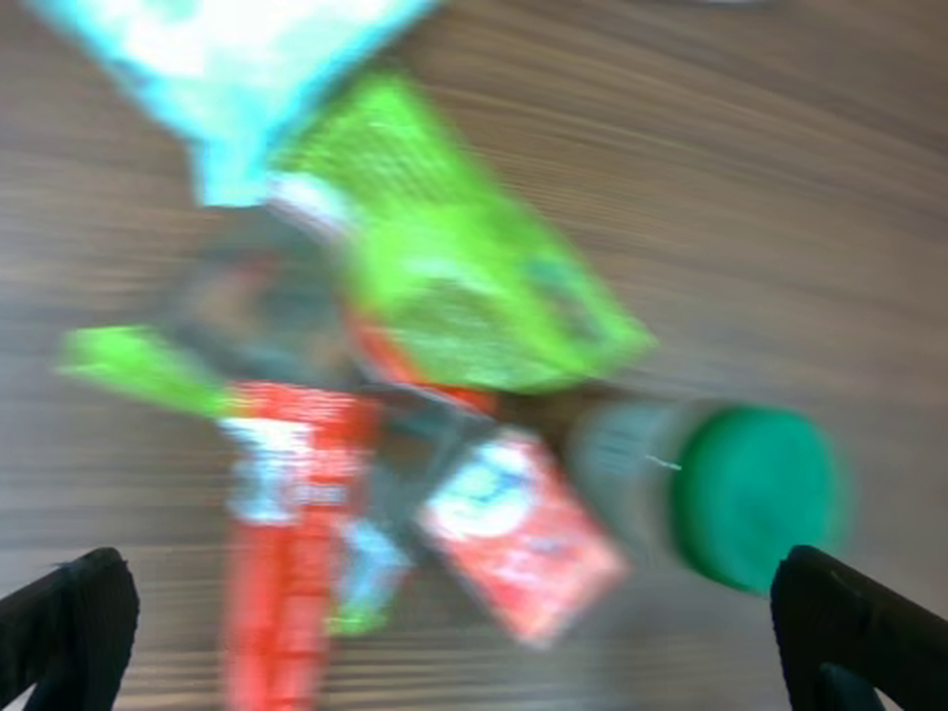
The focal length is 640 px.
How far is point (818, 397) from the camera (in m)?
0.340
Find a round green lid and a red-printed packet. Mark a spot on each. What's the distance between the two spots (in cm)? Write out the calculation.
Round green lid: at (757, 482), depth ≈ 21.6 cm
Red-printed packet: at (510, 530), depth ≈ 24.4 cm
Gap in the image plane ≈ 8.5 cm
Depth gap = 24.4 − 21.6 = 2.8 cm
Distance = √(gap in the image plane² + depth gap²) = √(8.5² + 2.8²) = 8.9 cm
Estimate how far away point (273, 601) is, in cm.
19.9
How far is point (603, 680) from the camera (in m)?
0.291
